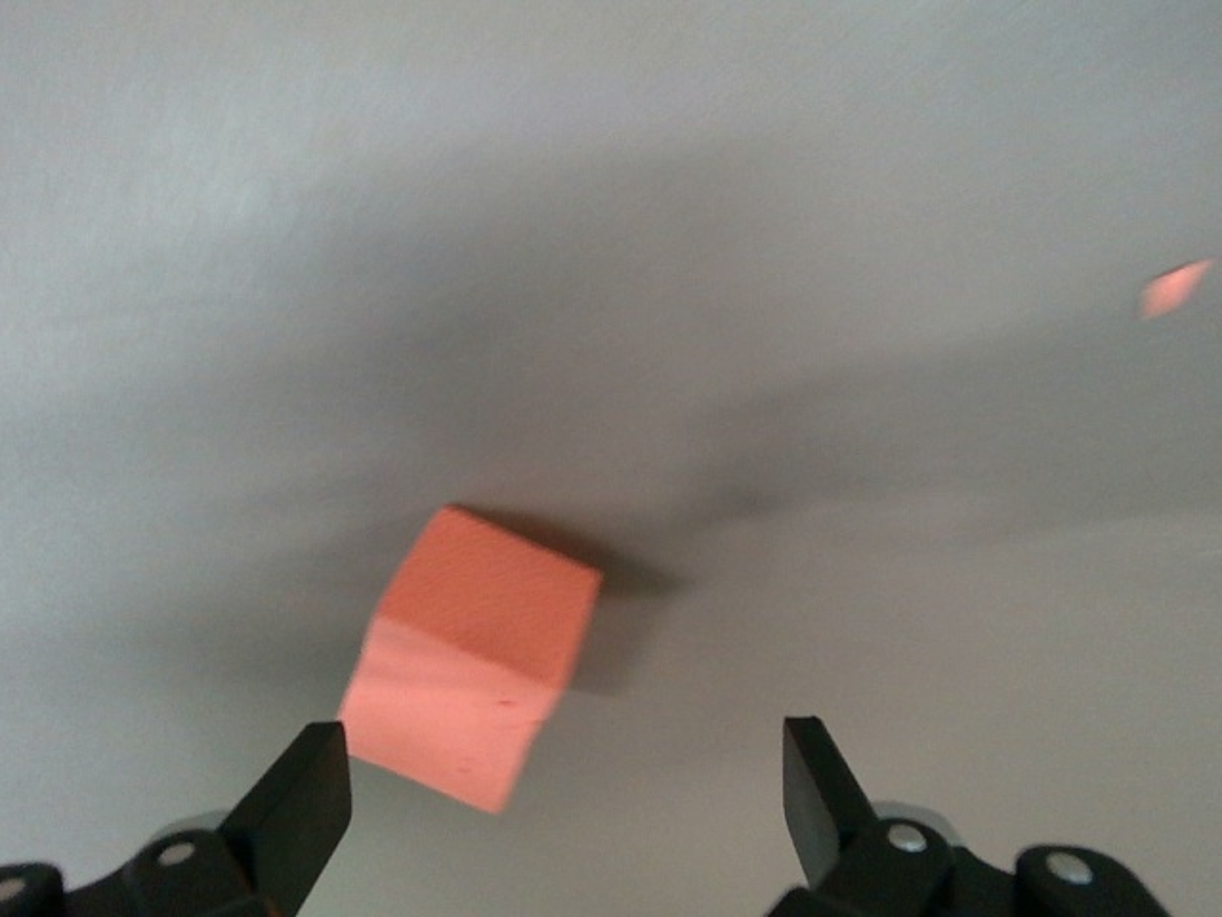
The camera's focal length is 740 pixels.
Prompt: Tell me how long the orange block at (472, 640) is, end to end. [millimeters] Tell me briefly.
Response: Taking its longest dimension, the orange block at (472, 640) measures about 82 mm.

Prompt: I'm wondering whether the orange block at (472, 640) is less wide than 30 mm.
Response: no

Prompt: What is the depth value of the orange block at (472, 640)? [millimeters] Tell me briefly.
Response: Measured from the camera, the orange block at (472, 640) is 214 mm away.

